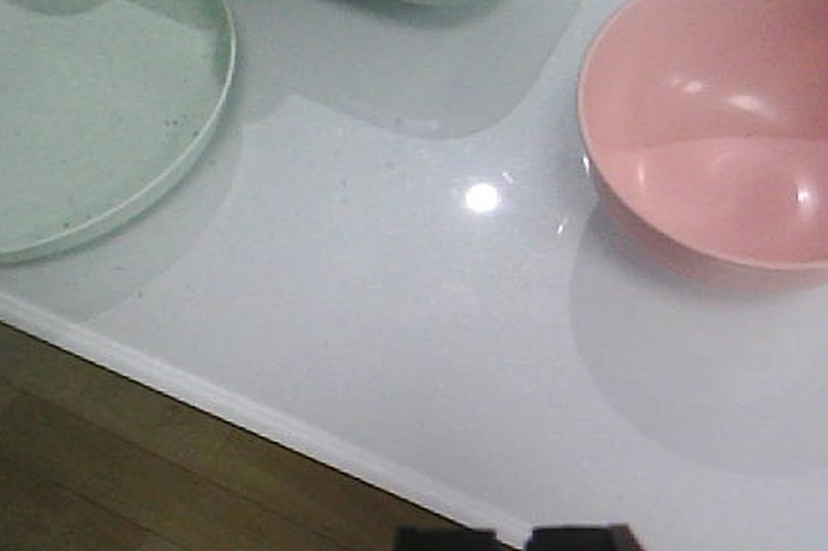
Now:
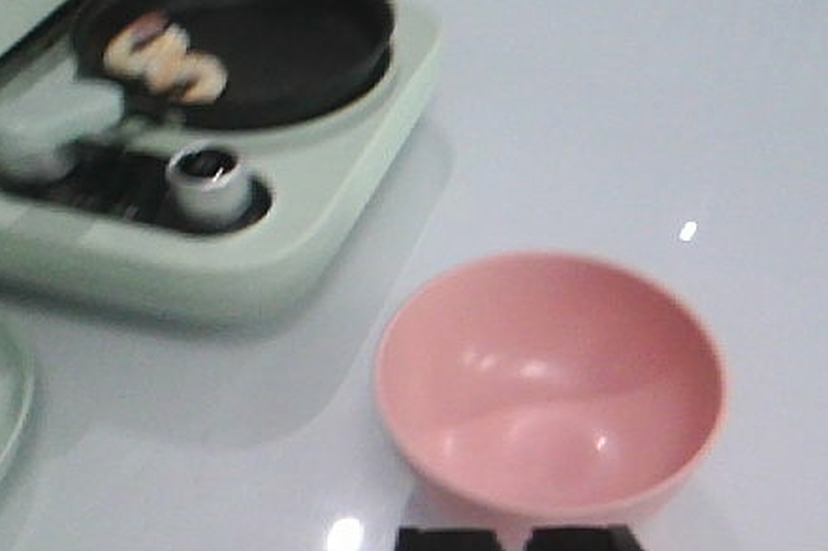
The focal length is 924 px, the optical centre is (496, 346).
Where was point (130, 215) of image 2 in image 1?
out of view
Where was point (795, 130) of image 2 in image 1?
out of view
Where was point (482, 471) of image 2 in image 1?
[669, 200]
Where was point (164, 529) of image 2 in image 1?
[358, 208]
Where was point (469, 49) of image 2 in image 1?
out of view
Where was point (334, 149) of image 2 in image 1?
out of view
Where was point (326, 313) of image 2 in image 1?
[524, 4]
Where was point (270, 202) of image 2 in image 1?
out of view
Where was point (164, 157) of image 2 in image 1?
out of view
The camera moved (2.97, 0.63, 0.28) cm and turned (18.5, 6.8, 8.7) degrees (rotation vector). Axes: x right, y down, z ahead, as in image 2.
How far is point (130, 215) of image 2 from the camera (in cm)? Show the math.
Match in image 1: out of view, so can't triangulate
Estimated depth ≈ 40.3 cm
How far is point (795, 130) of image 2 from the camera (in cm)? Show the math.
Match in image 1: out of view, so can't triangulate
Estimated depth ≈ 60.1 cm
